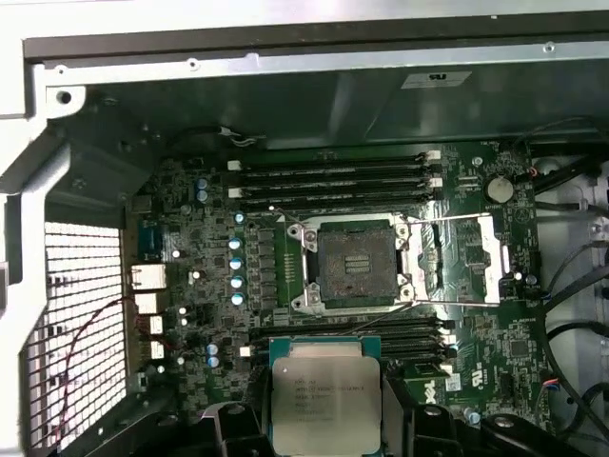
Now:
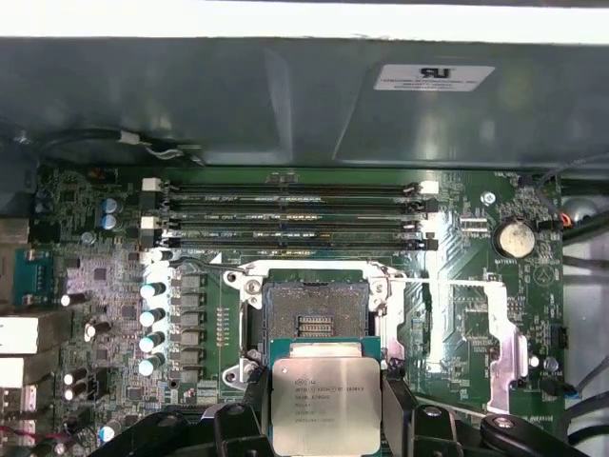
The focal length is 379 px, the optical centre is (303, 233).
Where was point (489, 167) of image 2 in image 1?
[477, 138]
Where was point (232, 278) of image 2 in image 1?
[293, 232]
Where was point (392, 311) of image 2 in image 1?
[413, 246]
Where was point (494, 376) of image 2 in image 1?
[488, 278]
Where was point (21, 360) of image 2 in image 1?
[154, 294]
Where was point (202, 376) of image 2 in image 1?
[276, 305]
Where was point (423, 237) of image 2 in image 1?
[432, 191]
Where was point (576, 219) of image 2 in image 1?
[544, 173]
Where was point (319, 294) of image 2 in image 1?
[358, 239]
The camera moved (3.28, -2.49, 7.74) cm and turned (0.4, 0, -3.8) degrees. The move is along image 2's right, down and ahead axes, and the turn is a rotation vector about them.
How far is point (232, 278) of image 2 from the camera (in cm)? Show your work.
Same point in image 1: (293, 232)
Lens distortion: small
Corrected for the turn = (293, 232) rotated by (-0.4, 0, 3.8) degrees = (293, 234)
Parallax in x = 293 − 232 = 61 px
Pixels from centre = 293 − 303 = -10 px
Depth = (focal length × move right − pixels from centre × move ahead) / parallax = (379 × 3.28 − (-10) × 7.74) / 61 = (1243.12 − (-77.4)) / 61 = 1320.52 / 61 = 21.6 cm
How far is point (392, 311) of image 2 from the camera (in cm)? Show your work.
Same point in image 1: (413, 246)
Lens distortion: small
Corrected for the turn = (413, 246) rotated by (-0.4, 0, 3.8) degrees = (412, 256)
Parallax in y = 256 − 311 = -55 px
Pixels from centre = 256 − 233 = 23 px
Depth = (focal length × move down − pixels from centre × move ahead) / parallax = (379 × (-2.49) − 23 × 7.74) / (-55) = (-943.71 − 178.02) / (-55) = -1121.73 / (-55) = 20.4 cm
